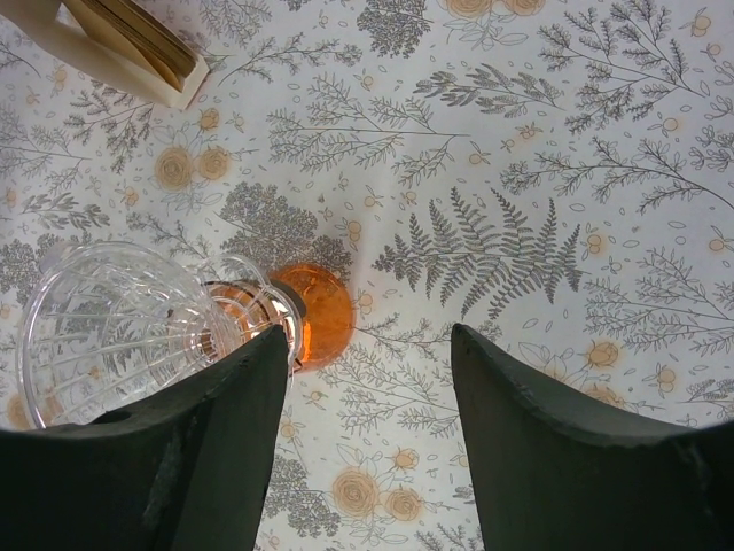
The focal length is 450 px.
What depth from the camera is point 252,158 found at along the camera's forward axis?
38.6 cm

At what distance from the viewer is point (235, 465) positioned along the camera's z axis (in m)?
0.09

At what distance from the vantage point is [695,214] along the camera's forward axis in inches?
12.19

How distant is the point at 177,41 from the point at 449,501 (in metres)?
0.44

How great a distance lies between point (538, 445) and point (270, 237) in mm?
339

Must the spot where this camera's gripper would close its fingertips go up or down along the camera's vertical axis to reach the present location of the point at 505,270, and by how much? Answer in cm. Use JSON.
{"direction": "up", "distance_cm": 2.7}

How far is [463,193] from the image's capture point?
346 millimetres

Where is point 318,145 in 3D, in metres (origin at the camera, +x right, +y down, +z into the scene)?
(-0.044, -0.112, 0.372)

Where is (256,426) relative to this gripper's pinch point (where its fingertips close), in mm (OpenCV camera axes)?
(-26, 16, -40)

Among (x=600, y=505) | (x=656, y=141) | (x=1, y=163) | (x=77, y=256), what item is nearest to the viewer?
(x=600, y=505)

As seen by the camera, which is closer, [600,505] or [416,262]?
[600,505]

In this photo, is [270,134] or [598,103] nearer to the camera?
[598,103]

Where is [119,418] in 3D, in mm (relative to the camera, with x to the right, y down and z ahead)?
(-43, 23, 76)

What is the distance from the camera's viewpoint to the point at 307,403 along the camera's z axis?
384mm

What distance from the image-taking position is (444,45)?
1.131 ft

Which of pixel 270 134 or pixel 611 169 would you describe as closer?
pixel 611 169

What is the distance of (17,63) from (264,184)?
11.65 inches

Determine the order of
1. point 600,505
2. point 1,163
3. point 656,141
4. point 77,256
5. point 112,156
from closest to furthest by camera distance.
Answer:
1. point 600,505
2. point 77,256
3. point 656,141
4. point 112,156
5. point 1,163

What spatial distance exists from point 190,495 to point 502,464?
0.06 metres

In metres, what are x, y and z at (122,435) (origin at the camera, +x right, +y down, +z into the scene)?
(-0.033, 0.021, 0.060)

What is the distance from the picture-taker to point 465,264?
34.8cm

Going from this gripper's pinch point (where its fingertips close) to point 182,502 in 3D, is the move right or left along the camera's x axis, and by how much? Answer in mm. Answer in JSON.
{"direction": "left", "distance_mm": 27}

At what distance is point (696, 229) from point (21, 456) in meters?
0.38

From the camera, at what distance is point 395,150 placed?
0.36m

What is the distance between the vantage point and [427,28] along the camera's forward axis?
13.67 inches

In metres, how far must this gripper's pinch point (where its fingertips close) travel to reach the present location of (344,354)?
0.23

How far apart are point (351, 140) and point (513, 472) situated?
1.051 ft
